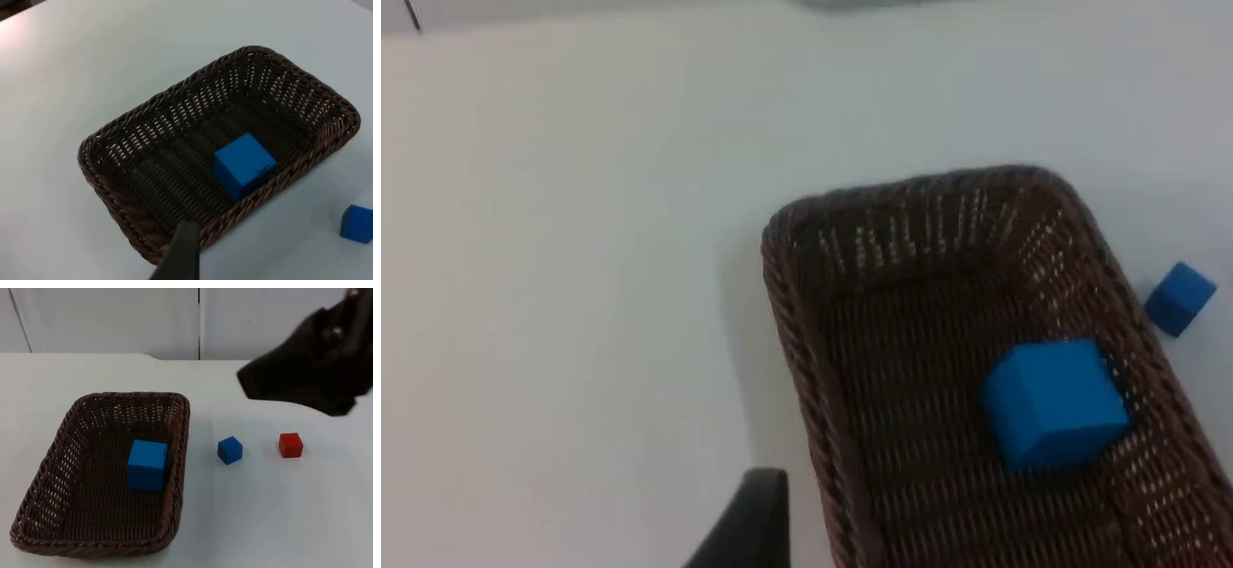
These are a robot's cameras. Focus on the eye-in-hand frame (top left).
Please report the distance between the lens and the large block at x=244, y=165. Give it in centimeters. Estimated at 39 centimeters.
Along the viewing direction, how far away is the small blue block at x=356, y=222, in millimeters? It's 380 millimeters away.
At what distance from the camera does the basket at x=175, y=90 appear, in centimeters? It's about 45 centimeters away.
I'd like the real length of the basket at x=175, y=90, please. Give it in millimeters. 295 millimeters.
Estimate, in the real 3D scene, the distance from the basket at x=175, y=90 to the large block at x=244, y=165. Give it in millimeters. Close to 137 millimeters.
